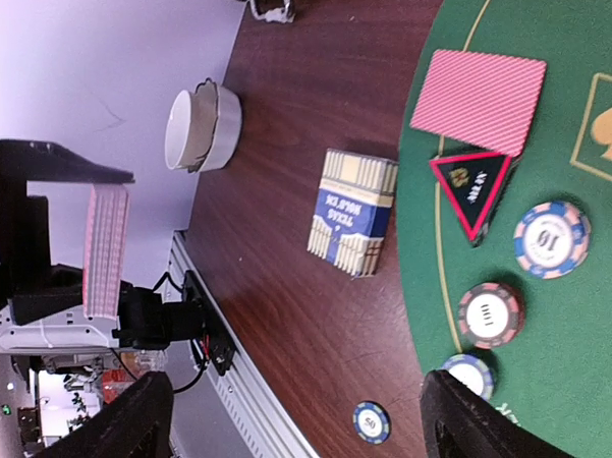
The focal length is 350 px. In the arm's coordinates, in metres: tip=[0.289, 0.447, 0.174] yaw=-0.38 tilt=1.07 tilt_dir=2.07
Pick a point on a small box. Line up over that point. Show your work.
Small box: at (357, 183)
Spot straight below the gripper: (491, 325)
Gap right in the picture: about -0.097 m
Gap up in the picture: about 0.103 m
Picture right, in the arm's axes = (cos(yaw), sin(yaw)) = (cos(-0.38), sin(-0.38)) = (0.929, -0.371)
Picture up, in the arm's axes = (-sin(yaw), cos(yaw)) = (0.371, 0.929)
Move = gap right * picture right + gap up * picture up = -0.097 * (0.929, -0.371) + 0.103 * (0.371, 0.929) = (-0.052, 0.132) m
Target = tip + move = (0.289, 0.447) + (-0.052, 0.132) = (0.237, 0.579) m
Length of the move = sqrt((-0.052)^2 + 0.132^2) = 0.142 m
Lined up before moving (within 0.02 m)? 0.142 >= 0.02, so no
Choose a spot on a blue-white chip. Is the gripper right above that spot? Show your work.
Blue-white chip: at (371, 417)
Spot straight below the gripper: (491, 325)
Gap right in the picture: about -0.109 m
Gap up in the picture: about -0.091 m
Picture right, in the arm's axes = (cos(yaw), sin(yaw)) = (cos(-0.38), sin(-0.38)) = (0.929, -0.371)
Picture up, in the arm's axes = (-sin(yaw), cos(yaw)) = (0.371, 0.929)
Move = gap right * picture right + gap up * picture up = -0.109 * (0.929, -0.371) + (-0.091) * (0.371, 0.929) = (-0.135, -0.044) m
Target = tip + move = (0.289, 0.447) + (-0.135, -0.044) = (0.154, 0.403) m
Length of the move = sqrt((-0.135)^2 + (-0.044)^2) = 0.142 m
Lined up (within 0.02 m)? 0.142 >= 0.02, so no
